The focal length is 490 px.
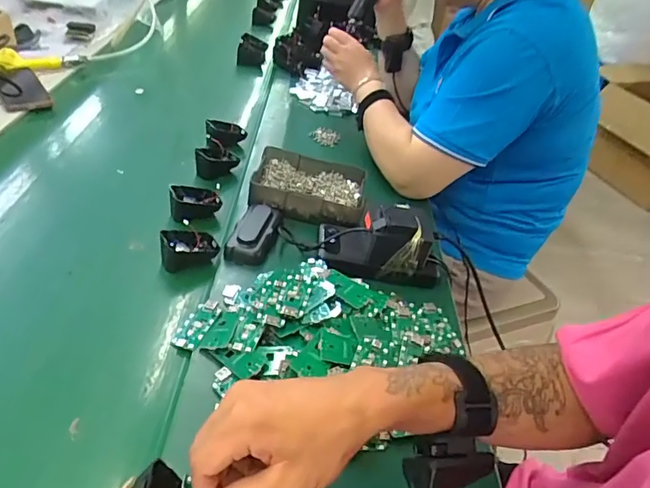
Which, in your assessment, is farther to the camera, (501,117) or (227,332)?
(501,117)

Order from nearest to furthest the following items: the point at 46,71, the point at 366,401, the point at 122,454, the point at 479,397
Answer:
the point at 366,401 → the point at 479,397 → the point at 122,454 → the point at 46,71

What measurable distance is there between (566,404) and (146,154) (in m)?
1.10

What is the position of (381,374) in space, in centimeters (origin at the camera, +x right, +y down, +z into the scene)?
(3.9, 9.1, 34.4)

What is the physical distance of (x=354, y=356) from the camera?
48.0cm

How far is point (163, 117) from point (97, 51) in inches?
8.63

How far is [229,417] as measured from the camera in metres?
0.29

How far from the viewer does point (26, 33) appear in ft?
3.50

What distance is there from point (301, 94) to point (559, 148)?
1.669 ft

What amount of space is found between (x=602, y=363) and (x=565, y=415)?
2.40 inches

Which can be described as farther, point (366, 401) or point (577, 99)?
point (577, 99)

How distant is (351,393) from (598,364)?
6.63 inches

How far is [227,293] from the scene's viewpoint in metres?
0.55

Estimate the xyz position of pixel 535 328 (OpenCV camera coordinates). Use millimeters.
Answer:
(425, 171, 1024)

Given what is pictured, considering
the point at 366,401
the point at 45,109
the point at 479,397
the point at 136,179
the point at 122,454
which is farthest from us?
the point at 136,179

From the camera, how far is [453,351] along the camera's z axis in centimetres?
54.7

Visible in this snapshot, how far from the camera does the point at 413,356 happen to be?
0.51 metres

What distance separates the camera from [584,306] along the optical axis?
188.0 centimetres

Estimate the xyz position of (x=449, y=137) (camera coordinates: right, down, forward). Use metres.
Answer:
(0.177, -0.152, 0.716)

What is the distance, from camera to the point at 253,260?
0.59 metres

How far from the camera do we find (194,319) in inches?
20.40

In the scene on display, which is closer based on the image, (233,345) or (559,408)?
(559,408)

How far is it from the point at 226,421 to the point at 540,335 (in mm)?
912
